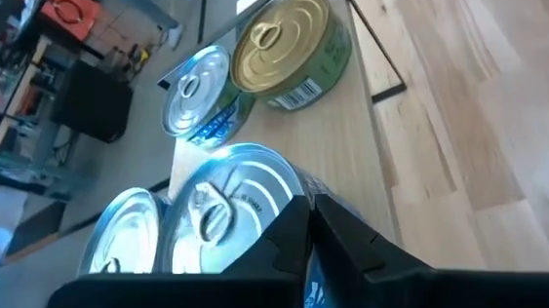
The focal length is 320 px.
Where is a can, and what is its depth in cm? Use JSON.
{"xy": [294, 47], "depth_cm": 20.4}
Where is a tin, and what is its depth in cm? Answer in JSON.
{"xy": [205, 97], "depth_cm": 24.8}
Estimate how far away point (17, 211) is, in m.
3.806
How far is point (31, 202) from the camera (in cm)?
393.3
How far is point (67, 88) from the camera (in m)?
2.894
